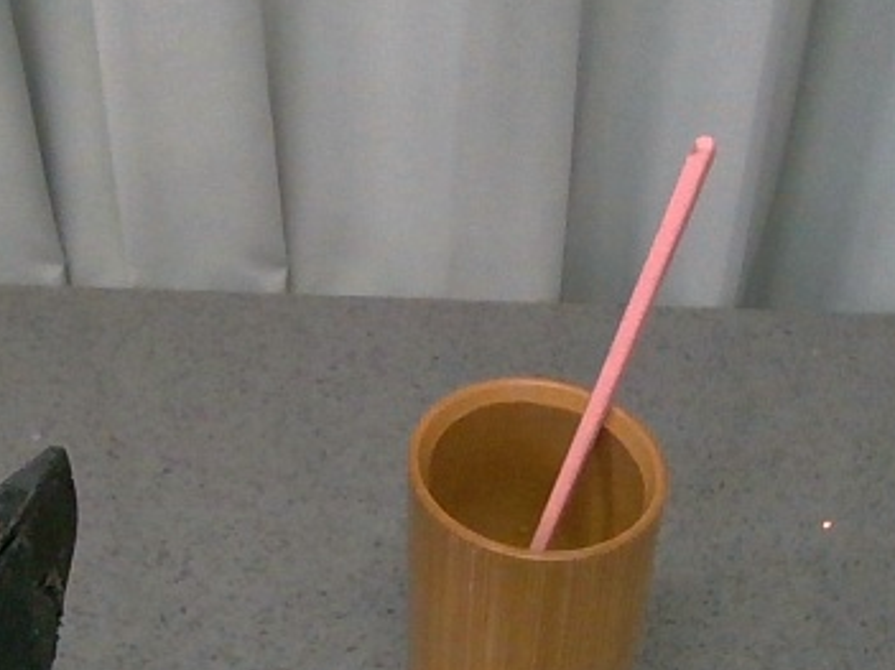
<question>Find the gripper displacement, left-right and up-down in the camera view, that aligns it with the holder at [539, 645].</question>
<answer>right: 3.8 cm; down: 19.2 cm</answer>
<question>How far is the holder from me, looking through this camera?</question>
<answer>31.1 cm</answer>
